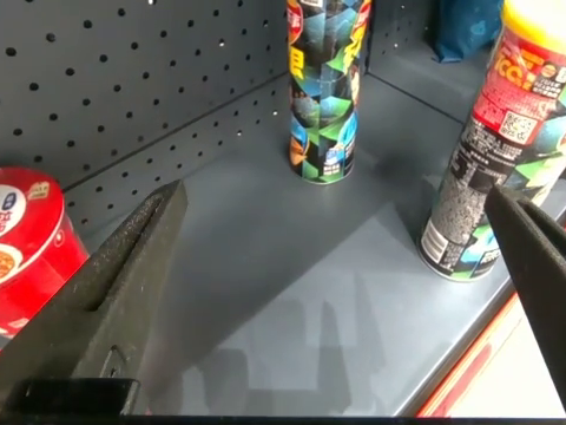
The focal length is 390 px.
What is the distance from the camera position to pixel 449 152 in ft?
1.36

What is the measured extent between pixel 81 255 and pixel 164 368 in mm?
98

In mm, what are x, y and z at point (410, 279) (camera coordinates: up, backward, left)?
(-56, -317, -108)

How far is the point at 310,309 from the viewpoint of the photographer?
0.30 metres

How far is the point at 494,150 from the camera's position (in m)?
0.21

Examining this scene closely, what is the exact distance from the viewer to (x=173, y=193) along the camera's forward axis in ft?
0.38

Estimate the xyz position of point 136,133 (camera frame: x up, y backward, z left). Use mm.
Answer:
(67, -338, 124)

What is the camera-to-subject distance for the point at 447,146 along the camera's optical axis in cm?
41.9

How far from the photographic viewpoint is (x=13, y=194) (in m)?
0.25

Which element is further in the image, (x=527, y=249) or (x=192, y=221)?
(x=192, y=221)

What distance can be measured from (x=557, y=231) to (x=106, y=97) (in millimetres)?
307

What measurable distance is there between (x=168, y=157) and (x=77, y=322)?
313 mm

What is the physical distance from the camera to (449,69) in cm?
51.6

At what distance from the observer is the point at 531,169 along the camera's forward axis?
0.698ft

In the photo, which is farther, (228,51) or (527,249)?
(228,51)

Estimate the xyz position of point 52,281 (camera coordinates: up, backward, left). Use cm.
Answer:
(-4.3, -24.6, 14.1)

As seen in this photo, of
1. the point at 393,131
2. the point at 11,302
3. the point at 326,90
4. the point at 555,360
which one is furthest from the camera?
the point at 393,131

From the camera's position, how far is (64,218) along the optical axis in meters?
0.25

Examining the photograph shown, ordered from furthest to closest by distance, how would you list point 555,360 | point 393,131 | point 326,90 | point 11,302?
point 393,131 > point 326,90 > point 11,302 > point 555,360

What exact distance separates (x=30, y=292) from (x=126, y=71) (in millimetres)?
171

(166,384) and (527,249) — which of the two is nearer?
(527,249)

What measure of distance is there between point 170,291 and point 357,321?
0.15 meters

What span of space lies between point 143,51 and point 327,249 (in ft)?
0.71
